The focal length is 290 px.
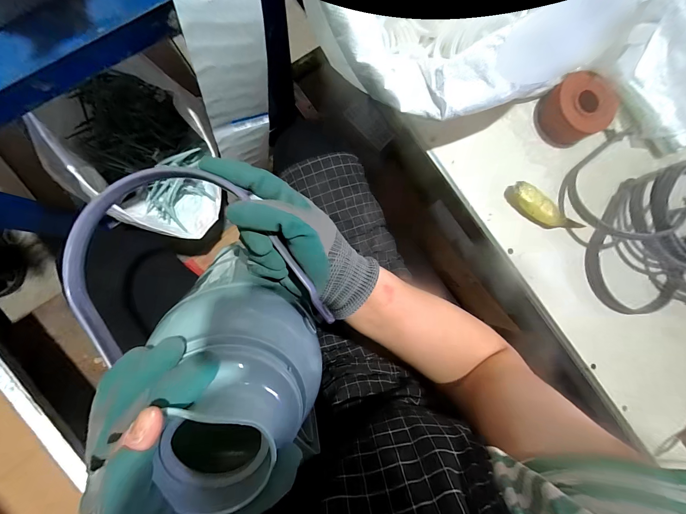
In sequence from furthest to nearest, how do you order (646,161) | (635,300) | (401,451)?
(635,300) → (646,161) → (401,451)

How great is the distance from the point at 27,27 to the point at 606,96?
0.801 meters

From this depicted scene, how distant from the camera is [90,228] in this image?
0.807 ft

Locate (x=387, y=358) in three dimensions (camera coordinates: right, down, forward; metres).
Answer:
(0.060, 0.137, 0.389)

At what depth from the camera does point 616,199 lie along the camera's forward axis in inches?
20.12

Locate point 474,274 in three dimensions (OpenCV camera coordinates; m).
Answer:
(0.344, 0.046, 0.753)

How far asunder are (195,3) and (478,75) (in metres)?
0.378

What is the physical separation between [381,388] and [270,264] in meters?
0.213

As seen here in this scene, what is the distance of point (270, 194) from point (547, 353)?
0.619 m

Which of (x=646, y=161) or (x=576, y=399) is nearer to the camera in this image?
(x=646, y=161)

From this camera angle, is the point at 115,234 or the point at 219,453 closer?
the point at 219,453

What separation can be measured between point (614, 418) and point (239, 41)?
2.839 ft

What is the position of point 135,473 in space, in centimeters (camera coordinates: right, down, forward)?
(-9.3, 9.7, 13.0)

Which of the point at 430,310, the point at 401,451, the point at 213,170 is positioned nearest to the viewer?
the point at 401,451

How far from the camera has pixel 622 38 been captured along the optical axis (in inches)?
16.52

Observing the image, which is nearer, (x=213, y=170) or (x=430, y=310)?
(x=213, y=170)

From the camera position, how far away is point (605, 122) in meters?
0.450

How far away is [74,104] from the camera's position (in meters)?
0.728

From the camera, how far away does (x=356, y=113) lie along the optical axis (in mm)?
1051

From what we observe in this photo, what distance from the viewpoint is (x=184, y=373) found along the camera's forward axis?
170mm

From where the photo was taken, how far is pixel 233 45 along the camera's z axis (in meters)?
0.427

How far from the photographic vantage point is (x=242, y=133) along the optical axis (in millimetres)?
574

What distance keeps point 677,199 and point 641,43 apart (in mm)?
291
